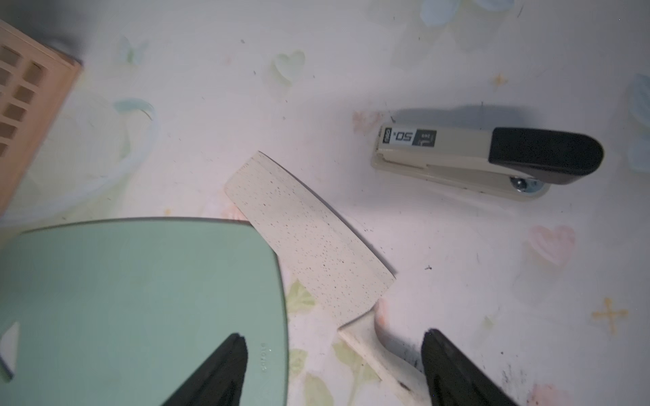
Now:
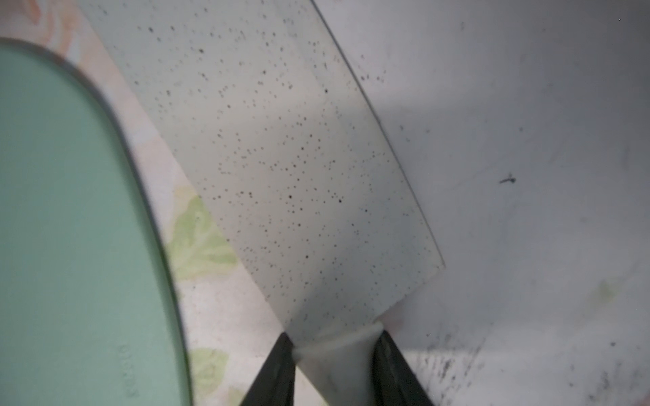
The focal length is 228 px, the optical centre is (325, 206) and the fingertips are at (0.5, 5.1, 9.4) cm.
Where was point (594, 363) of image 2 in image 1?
[496, 364]
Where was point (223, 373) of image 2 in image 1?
[304, 364]
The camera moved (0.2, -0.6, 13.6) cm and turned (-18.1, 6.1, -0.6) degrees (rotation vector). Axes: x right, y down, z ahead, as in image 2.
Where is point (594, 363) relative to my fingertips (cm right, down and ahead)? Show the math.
Same point in image 1: (496, 364)
Lens distortion: small
With the camera's turn undone = (496, 364) rotated by (18.1, -6.1, 0.6) degrees = (440, 269)
Disparity in x = 440 - 594 = -154 px
Pixels from centre = 440 - 325 = 115 px
Depth = (focal length * move right - pixels from centre * move ahead) / disparity = (228 * 0.2 - 115 * 13.6) / (-154) = (45.6 - 1564) / (-154) = -1518.4 / (-154) = 9.9 cm
Right of the camera: about 11.8 cm
Down from the camera: about 6.4 cm
Offset = (right, down, depth) - fingertips = (11.8, 6.4, 9.9) - (0.5, 5.1, 9.4) = (11.3, 1.3, 0.5) cm
Between the fingers? no
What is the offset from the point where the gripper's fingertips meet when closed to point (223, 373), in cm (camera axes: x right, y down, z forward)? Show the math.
Same point in image 1: (304, 364)
Lens distortion: small
With the camera's turn undone = (304, 364) rotated by (18.1, -6.1, 0.6) degrees = (283, 275)
Disparity in y = 275 - 373 = -98 px
Pixels from centre = 275 - 206 = 69 px
Depth = (focal length * move down - pixels from centre * move ahead) / disparity = (228 * (-0.6) - 69 * 13.6) / (-98) = (-136.8 - 938.4) / (-98) = -1075.2 / (-98) = 11.0 cm
Right of the camera: about -4.9 cm
Down from the camera: about 7.5 cm
Offset = (right, down, depth) - fingertips = (-4.9, 7.5, 11.0) - (0.5, 5.1, 9.4) = (-5.4, 2.4, 1.6) cm
Between the fingers? no
